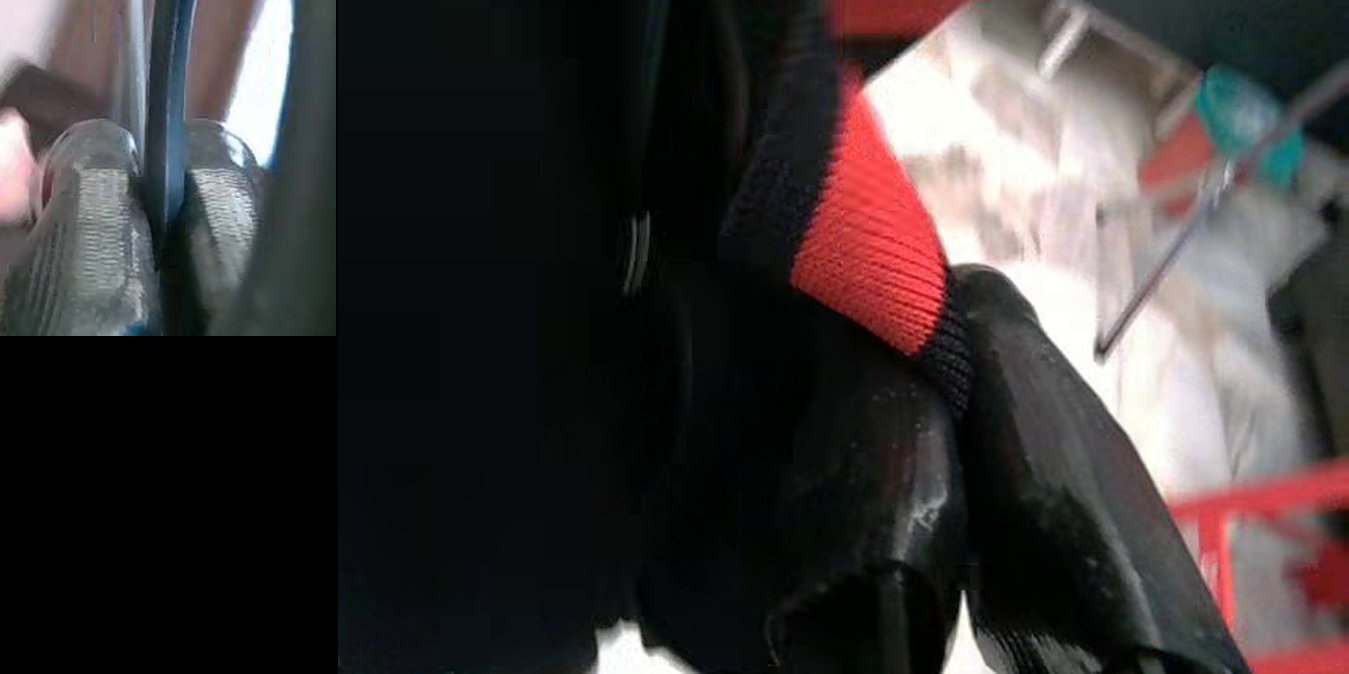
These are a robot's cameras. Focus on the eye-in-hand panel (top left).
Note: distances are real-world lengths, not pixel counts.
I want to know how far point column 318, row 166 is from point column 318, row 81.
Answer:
0.010 m
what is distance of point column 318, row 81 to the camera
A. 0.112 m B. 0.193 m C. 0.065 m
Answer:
C
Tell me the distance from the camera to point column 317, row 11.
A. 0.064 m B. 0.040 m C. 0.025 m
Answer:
A
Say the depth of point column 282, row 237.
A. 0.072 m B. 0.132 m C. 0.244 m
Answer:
A
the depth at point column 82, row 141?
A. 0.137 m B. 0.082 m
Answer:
B
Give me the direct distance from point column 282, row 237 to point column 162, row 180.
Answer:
0.016 m
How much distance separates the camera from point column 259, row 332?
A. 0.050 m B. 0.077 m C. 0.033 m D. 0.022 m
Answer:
B
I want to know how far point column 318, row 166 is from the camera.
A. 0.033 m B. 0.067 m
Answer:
B
